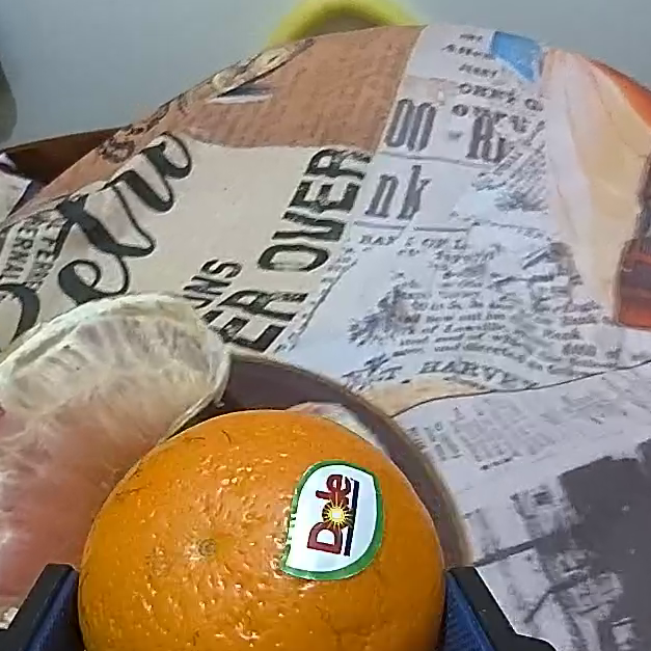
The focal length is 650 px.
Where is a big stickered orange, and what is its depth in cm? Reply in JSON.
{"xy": [260, 582], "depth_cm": 8.8}
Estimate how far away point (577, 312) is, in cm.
26.9
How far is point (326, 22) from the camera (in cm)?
114.6
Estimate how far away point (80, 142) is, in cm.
84.9
